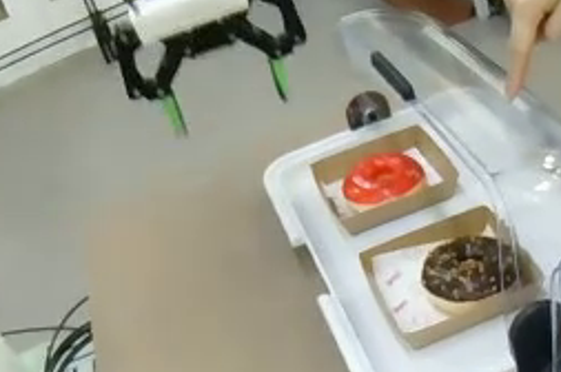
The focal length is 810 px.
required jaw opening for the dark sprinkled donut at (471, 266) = 88 mm.
